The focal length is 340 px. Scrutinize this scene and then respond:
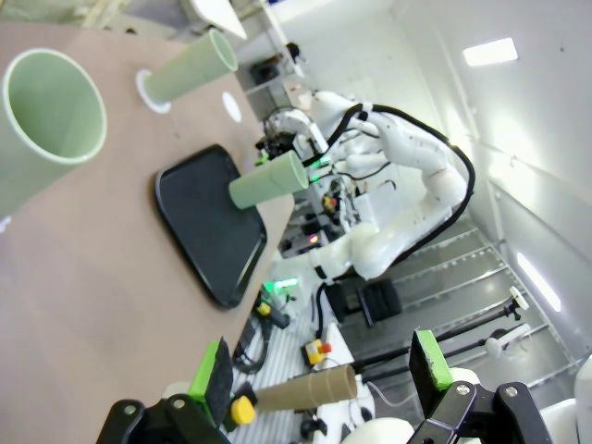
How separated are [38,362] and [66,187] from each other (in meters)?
0.199

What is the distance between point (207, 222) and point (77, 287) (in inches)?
12.60

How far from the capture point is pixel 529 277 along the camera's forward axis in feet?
9.142

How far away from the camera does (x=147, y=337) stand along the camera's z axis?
372 millimetres

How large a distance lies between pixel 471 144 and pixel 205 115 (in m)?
3.526

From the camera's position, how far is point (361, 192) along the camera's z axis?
2.819 meters

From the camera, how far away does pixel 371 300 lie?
11.804ft

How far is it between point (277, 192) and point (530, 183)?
2661 mm

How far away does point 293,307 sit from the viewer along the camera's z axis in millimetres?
1134

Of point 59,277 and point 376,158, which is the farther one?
point 376,158

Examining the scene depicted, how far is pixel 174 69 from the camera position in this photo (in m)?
0.523

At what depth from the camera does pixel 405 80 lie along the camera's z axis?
14.394 ft

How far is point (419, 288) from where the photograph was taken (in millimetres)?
3788

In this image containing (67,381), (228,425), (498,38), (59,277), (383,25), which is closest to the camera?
(67,381)

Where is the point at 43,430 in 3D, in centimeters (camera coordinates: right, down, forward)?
(-22.0, 17.8, 19.4)

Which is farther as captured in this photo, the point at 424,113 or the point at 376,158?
the point at 424,113

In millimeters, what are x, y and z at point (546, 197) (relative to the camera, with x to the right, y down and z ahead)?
(2015, -236, 2188)

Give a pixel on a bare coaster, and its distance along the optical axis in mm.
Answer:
(232, 105), 952 mm
